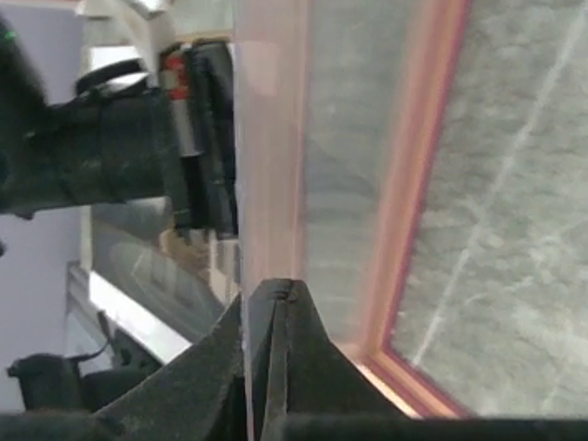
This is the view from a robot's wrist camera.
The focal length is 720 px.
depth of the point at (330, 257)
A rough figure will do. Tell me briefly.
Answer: Along the camera's viewing axis, the point at (330, 257) is 41 cm out.
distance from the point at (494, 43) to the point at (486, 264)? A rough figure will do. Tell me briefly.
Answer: The distance from the point at (494, 43) to the point at (486, 264) is 11 cm.
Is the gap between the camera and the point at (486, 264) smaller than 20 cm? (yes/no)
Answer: no
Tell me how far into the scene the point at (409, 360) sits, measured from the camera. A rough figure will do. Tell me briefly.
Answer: The point at (409, 360) appears at a camera distance of 41 cm.
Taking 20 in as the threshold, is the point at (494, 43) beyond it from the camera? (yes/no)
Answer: no
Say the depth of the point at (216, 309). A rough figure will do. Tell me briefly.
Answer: Relative to the camera, the point at (216, 309) sits at a depth of 60 cm.
